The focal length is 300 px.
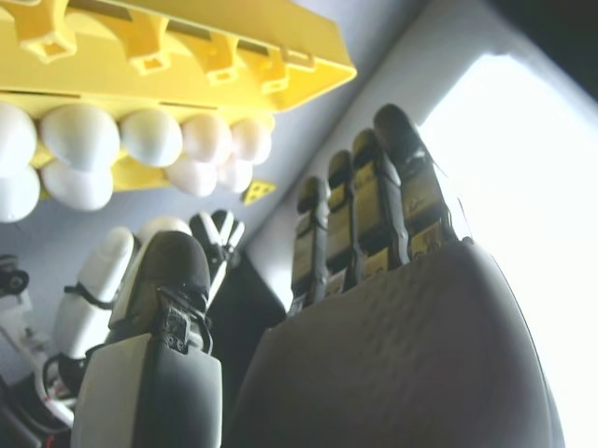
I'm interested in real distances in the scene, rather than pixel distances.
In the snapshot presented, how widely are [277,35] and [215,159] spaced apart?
4.25 inches

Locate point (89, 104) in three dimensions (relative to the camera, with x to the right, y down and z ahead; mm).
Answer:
(-136, -77, 179)

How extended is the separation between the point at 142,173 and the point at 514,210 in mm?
363

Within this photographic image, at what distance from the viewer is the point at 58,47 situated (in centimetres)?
12.9

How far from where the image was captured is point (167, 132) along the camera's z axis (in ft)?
0.680

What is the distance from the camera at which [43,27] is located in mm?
116

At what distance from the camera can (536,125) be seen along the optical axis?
0.904 feet

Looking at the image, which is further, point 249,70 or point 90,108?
point 249,70

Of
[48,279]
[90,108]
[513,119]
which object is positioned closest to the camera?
[90,108]

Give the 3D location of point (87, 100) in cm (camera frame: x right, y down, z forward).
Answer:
(-13.6, -7.8, 17.7)

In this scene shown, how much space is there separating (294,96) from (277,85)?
0.045m

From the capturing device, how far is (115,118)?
195 mm

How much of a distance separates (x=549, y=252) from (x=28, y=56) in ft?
1.436

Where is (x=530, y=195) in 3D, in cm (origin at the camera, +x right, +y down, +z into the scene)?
(21.4, -3.7, 30.2)

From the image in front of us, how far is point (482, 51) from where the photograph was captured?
28.4 cm

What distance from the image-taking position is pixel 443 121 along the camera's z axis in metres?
0.324

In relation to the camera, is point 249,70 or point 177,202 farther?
point 177,202

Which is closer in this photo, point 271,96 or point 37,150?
point 37,150

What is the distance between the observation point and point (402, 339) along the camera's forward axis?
63mm

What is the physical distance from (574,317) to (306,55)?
1.229 feet

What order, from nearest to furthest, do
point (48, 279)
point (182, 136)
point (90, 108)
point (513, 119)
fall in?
1. point (90, 108)
2. point (182, 136)
3. point (513, 119)
4. point (48, 279)

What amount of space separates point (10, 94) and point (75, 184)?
0.061 meters

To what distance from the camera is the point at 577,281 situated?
30.8cm
